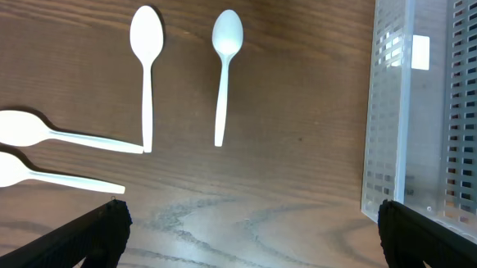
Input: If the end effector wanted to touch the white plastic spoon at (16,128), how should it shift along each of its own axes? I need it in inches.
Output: 10.3 in to the left, then 2.5 in down, then 7.4 in forward.
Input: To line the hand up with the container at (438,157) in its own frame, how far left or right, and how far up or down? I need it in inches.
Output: 9.5 in to the right, then 4.8 in down.
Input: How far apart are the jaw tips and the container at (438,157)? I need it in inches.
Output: 13.7 in.
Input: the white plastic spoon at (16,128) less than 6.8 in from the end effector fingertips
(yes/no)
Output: No.
